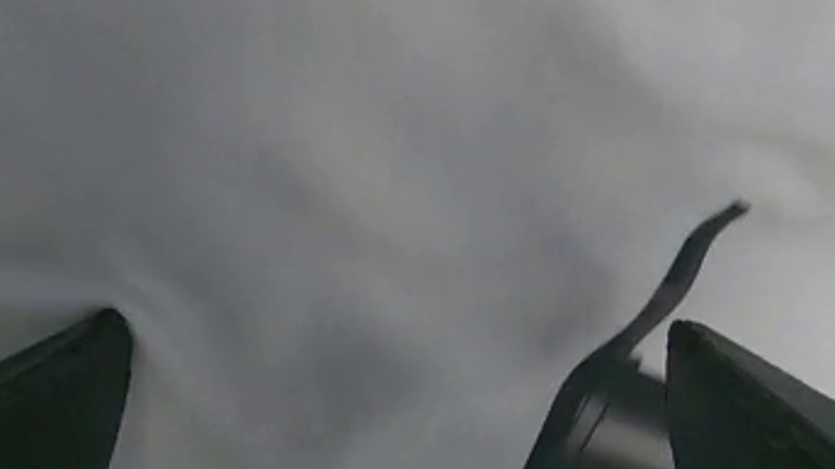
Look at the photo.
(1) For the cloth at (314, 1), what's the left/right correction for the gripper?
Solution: 1.1 centimeters left
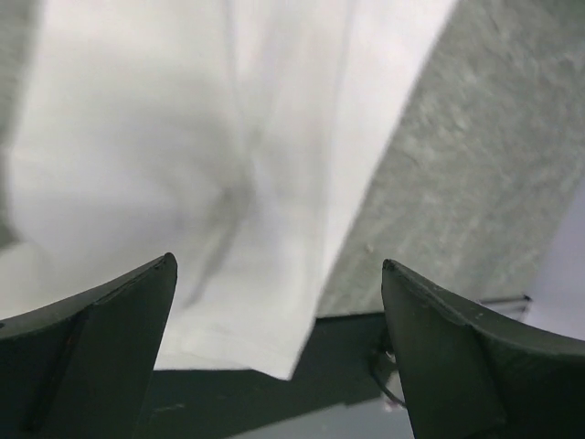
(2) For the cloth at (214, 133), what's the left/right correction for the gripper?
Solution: 4.2 centimeters left
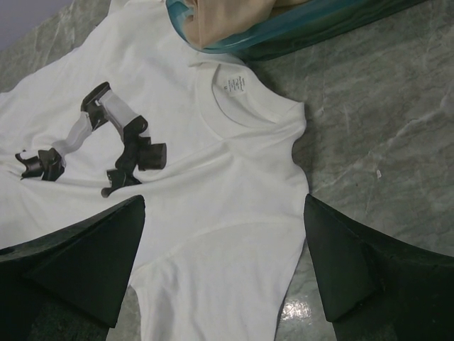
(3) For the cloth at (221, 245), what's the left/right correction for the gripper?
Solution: 0.7 centimeters left
